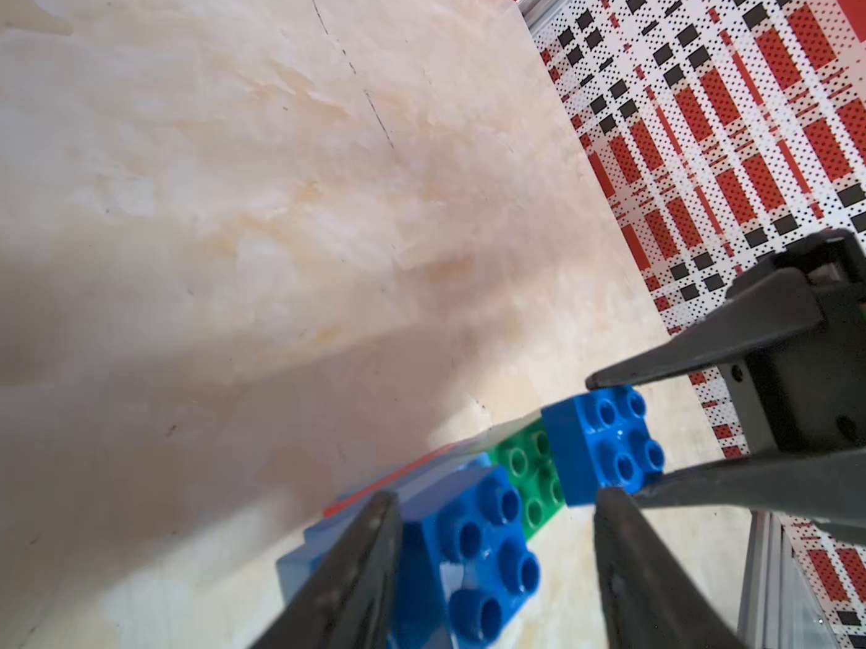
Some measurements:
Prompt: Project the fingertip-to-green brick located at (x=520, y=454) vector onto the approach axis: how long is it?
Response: Approximately 1.7 inches

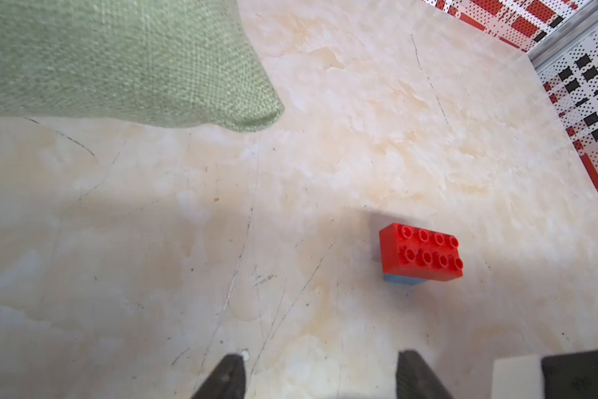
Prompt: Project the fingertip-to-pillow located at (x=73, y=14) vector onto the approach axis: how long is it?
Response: Approximately 2.0 inches

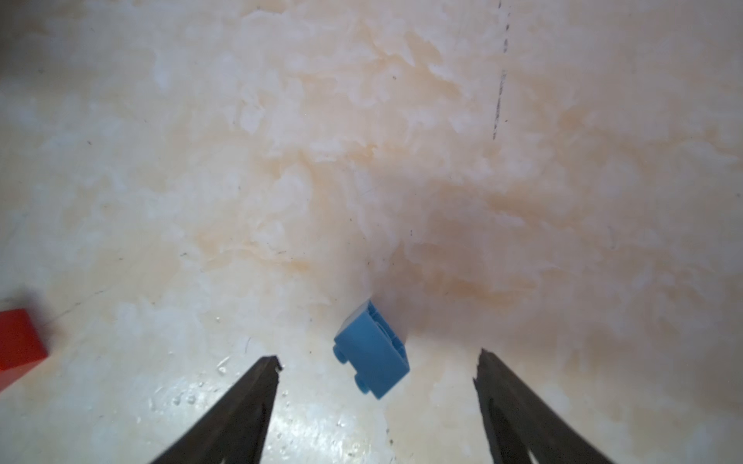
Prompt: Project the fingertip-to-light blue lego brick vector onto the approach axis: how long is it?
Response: Approximately 0.7 inches

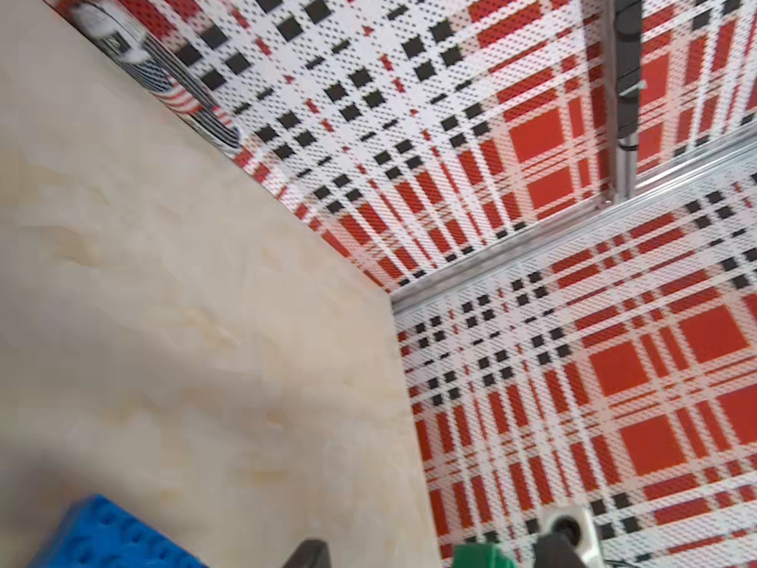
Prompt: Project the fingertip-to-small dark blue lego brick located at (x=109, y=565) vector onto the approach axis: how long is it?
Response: Approximately 2.3 inches

